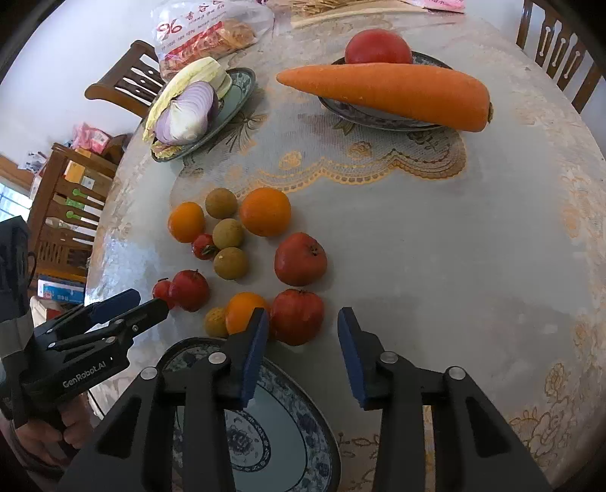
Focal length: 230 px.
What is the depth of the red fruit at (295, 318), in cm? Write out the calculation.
Real size ≈ 3.3 cm
Edge pixels: (292, 346), (300, 290)
Size in pixels = √((300 - 292)² + (346 - 290)²) = 57 px
Distance from the camera = focal length · real size / size in pixels = 230 · 3.3 / 57 = 13.3 cm
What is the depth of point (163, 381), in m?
0.063
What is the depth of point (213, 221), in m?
0.199
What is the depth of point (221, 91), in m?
0.246
